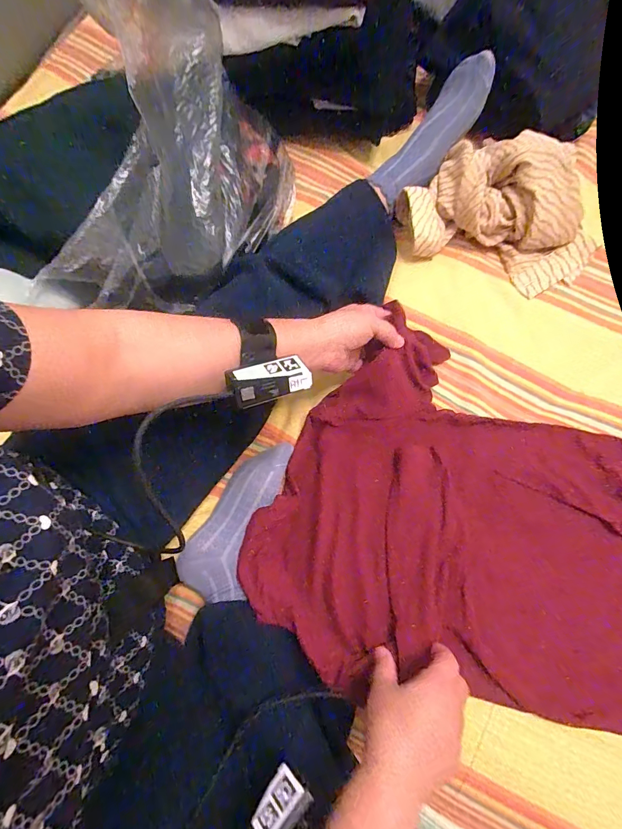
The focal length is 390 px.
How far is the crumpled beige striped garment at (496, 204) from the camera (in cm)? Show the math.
Edges: (395, 213), (583, 213)
Physical span ≈ 25.9 cm
Apparent span = 583 − 395 = 188 px
Distance from the camera = focal length × physical span / apparent span = 390 × 25.9 / 188 = 53.7 cm
